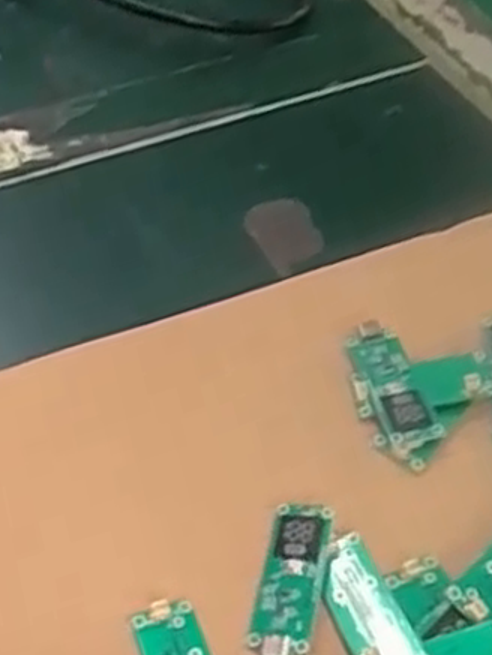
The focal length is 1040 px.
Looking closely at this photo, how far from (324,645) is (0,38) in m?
0.333

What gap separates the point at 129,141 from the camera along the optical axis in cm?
46.8

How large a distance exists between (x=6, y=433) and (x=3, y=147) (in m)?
0.148

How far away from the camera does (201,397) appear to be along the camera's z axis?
14.75 inches

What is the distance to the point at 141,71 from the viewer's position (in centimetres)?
49.4

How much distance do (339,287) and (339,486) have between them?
8.8 cm

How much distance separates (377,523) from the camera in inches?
13.92

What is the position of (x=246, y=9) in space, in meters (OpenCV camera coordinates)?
(0.001, -0.163, 0.524)

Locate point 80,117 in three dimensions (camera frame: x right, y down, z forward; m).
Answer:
(-0.077, -0.097, 0.473)

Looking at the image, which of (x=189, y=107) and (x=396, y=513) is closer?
(x=396, y=513)

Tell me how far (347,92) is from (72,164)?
0.141 m

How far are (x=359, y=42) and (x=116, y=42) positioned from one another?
0.403 feet

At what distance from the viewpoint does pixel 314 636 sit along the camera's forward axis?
323 mm

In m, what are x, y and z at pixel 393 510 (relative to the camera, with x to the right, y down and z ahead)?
(0.048, 0.059, 0.357)

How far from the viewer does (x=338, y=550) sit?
1.118 feet

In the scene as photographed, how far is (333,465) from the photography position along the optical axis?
1.195 feet

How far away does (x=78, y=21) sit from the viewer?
517mm

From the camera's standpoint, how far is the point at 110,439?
1.197 ft

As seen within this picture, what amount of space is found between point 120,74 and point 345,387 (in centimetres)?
20.4
